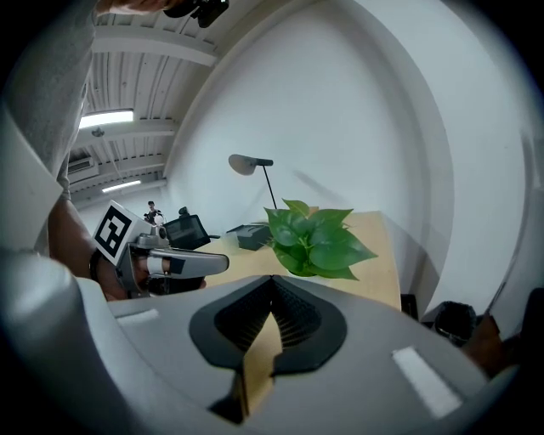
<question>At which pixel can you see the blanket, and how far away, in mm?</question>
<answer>I can't find the blanket in this picture.</answer>
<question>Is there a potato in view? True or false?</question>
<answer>False</answer>
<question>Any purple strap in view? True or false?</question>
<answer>False</answer>
